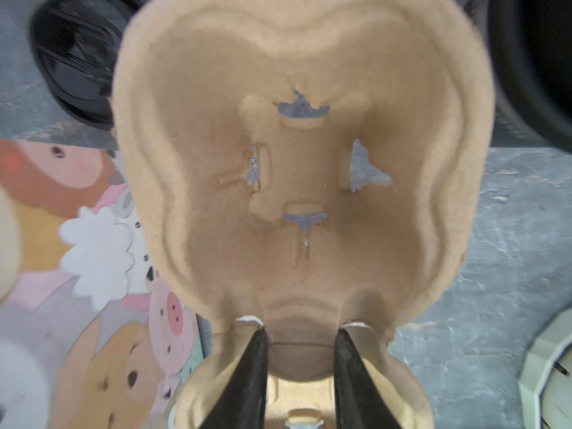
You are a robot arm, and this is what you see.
Depth-wise, which is further back, the spot at 517,315 or the spot at 319,362?
A: the spot at 319,362 B: the spot at 517,315
B
Am I right that the spot at 250,317 is closer to the camera than the spot at 84,220, or not?
A: Yes B: No
A
Next: the spot at 127,281 or the spot at 73,363, which is closer to the camera?
A: the spot at 73,363 B: the spot at 127,281
A
what is distance of the spot at 545,109 to the camera
A: 7 centimeters B: 1 centimeter C: 14 centimeters D: 3 centimeters
A
Distance, the spot at 250,317 to the spot at 127,281?
A: 13 centimeters B: 8 centimeters
B
Calculate the distance from the spot at 517,315 to the spot at 319,362.
A: 12 centimeters B: 32 centimeters C: 19 centimeters
C
How far is it from the spot at 545,109 over to the spot at 73,363?
A: 32 centimeters B: 19 centimeters C: 54 centimeters
B
